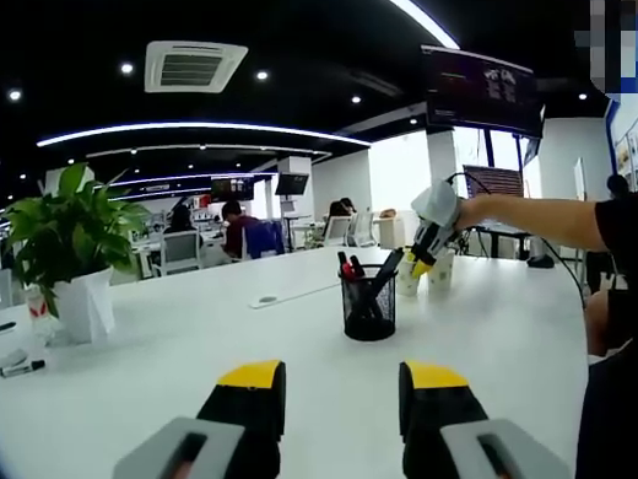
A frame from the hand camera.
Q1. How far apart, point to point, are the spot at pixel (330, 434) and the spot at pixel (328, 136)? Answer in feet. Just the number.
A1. 17.4

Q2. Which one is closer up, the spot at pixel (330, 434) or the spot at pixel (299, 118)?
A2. spot at pixel (330, 434)

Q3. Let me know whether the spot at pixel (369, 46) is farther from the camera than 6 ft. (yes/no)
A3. Yes.

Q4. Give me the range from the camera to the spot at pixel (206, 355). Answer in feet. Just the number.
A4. 1.1

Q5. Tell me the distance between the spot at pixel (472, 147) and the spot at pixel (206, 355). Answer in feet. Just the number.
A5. 16.4

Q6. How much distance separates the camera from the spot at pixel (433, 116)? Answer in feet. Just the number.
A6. 2.7

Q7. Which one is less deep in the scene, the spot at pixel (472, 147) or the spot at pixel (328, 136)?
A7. spot at pixel (472, 147)

